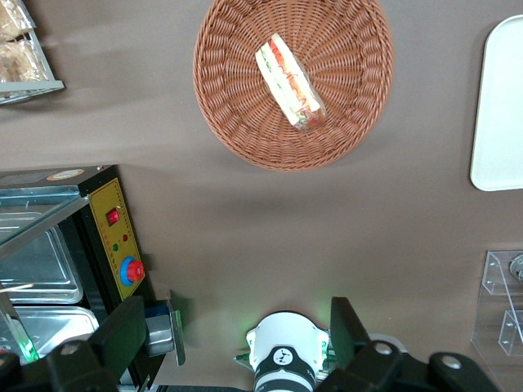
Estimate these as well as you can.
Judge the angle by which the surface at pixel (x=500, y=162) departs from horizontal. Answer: 1 degree.
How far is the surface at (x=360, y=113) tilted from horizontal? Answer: 59 degrees.
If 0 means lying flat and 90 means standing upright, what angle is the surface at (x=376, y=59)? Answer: 66 degrees.
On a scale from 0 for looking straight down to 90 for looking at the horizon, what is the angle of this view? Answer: 24 degrees.
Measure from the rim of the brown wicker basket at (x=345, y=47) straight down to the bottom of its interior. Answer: 4.6 cm.
